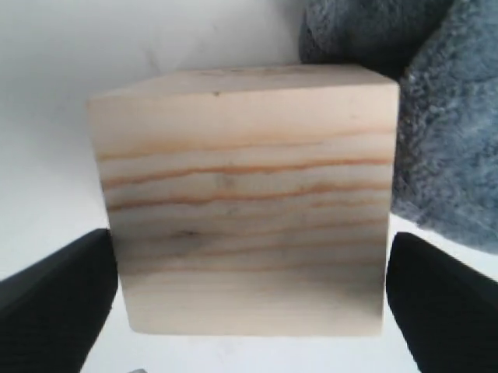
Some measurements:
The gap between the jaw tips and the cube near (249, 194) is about 3.2 cm.
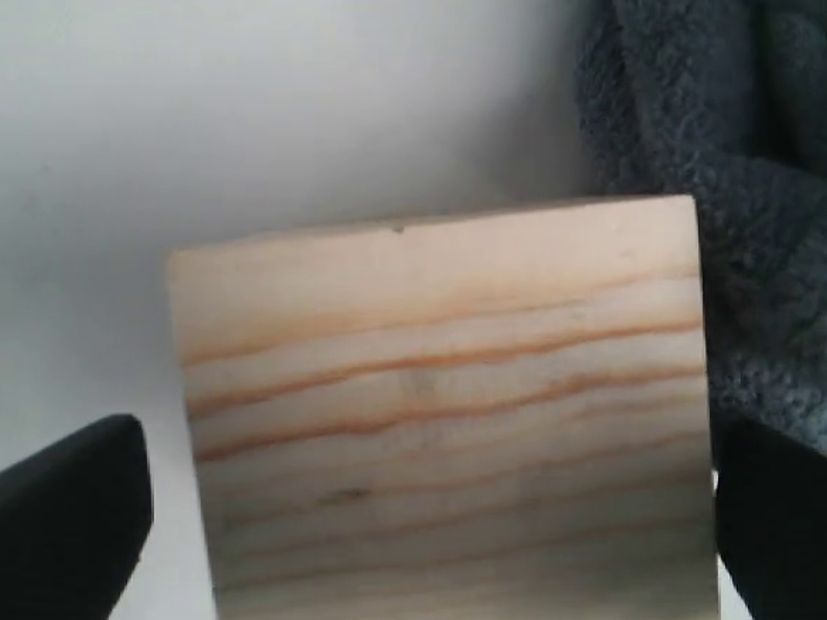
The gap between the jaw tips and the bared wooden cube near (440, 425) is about 2.3 cm.
